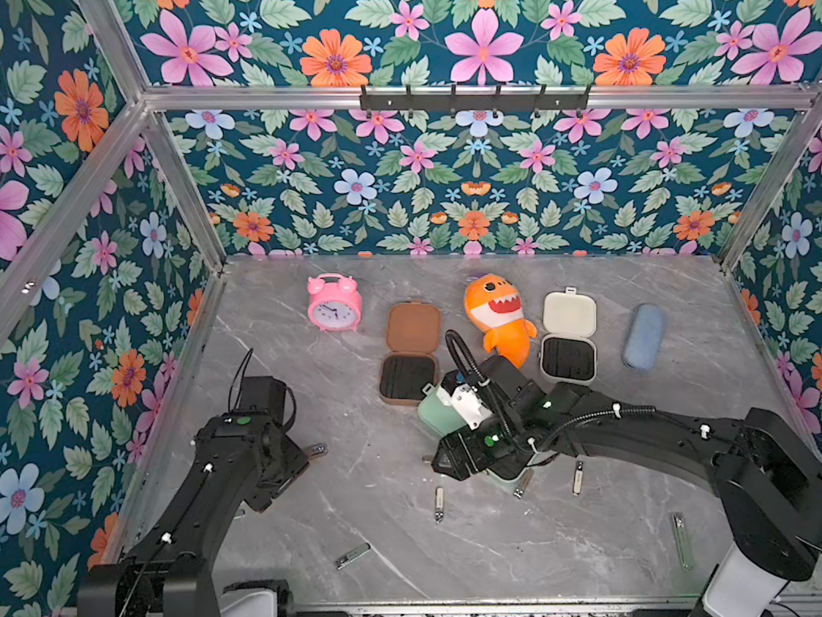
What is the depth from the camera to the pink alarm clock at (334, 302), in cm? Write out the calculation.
Real size ≈ 10.3 cm
Edge pixels: (308, 303), (361, 301)
Size in pixels = √((361 - 308)² + (303 - 301)²) = 53 px
Focal length ≈ 540 px
Depth = focal length · real size / size in pixels = 540 · 10.3 / 53 = 104.9 cm
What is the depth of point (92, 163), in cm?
81.9
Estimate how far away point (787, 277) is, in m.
1.071
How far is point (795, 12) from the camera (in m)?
0.854
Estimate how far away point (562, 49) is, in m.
0.901
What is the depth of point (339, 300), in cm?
103.8
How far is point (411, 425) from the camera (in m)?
0.973
